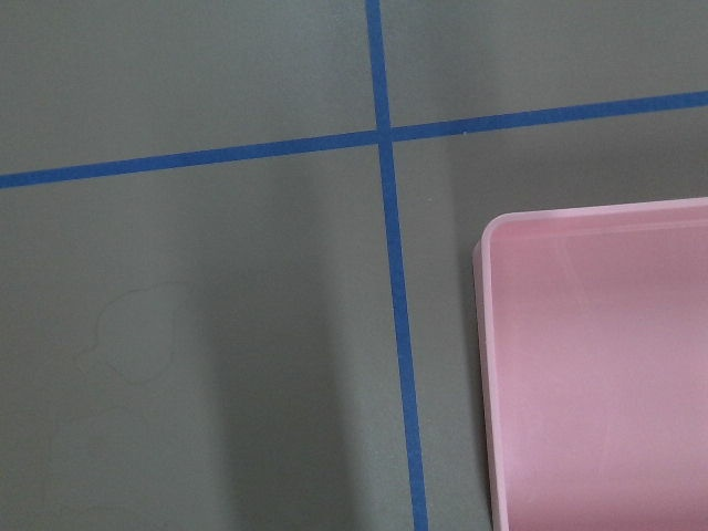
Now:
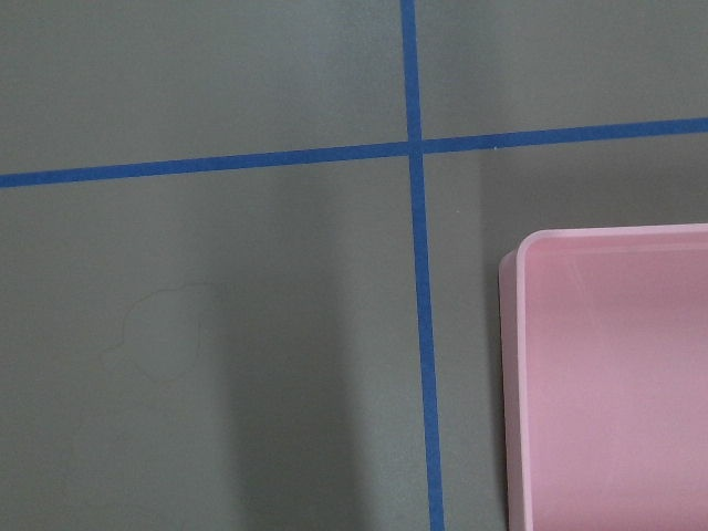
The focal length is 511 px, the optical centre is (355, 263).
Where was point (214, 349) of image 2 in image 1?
[189, 347]
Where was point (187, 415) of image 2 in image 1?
[165, 415]
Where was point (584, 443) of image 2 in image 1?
[565, 428]
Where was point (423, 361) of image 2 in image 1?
[400, 352]
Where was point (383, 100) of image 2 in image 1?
[350, 88]
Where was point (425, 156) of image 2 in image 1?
[394, 144]
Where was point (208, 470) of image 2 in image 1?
[188, 470]
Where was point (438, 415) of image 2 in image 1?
[417, 406]
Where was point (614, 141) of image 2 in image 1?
[585, 122]
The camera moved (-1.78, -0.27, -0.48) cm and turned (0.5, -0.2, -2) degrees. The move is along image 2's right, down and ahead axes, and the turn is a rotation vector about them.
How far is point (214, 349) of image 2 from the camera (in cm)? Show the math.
Match in image 1: (189, 347)
Lens distortion: small
With the camera's turn undone = (189, 347) rotated by (-0.5, 0.2, 2) degrees = (188, 346)
Parallax in x = 188 - 214 = -26 px
Pixels from centre = 188 - 355 = -167 px
Depth = (focal length · move right - pixels from centre · move ahead) / parallax = (511 · (-1.78) - (-167) · (-0.48)) / (-26) = (-909.58 - 80.16) / (-26) = -989.74 / (-26) = 38.1 cm
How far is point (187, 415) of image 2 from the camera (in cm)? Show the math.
Match in image 1: (165, 415)
Lens distortion: small
With the camera's turn undone = (165, 415) rotated by (-0.5, 0.2, 2) degrees = (161, 413)
Parallax in x = 161 - 187 = -26 px
Pixels from centre = 161 - 355 = -194 px
Depth = (focal length · move right - pixels from centre · move ahead) / parallax = (511 · (-1.78) - (-194) · (-0.48)) / (-26) = (-909.58 - 93.12) / (-26) = -1002.7 / (-26) = 38.6 cm
